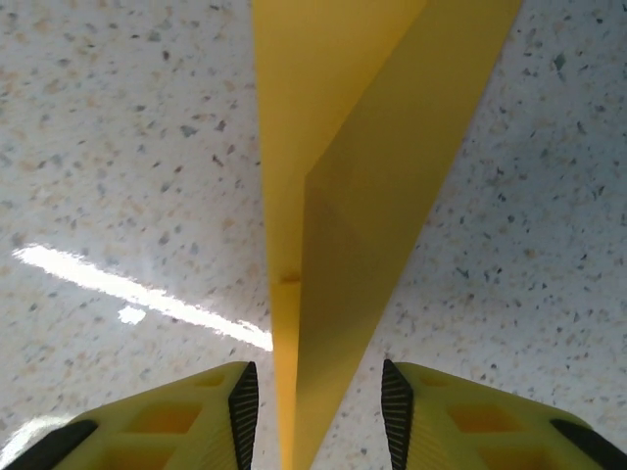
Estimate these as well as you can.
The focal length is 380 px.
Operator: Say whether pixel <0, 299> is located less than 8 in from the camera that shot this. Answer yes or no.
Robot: Yes.
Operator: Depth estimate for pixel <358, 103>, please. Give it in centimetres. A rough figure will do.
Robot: Estimated at 11 cm.
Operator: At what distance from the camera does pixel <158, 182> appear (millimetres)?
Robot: About 116 mm.
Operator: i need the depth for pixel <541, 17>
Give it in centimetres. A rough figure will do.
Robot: About 11 cm from the camera.
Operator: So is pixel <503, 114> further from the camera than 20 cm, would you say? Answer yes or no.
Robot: No.
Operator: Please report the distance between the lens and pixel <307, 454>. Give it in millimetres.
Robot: Depth: 140 mm.
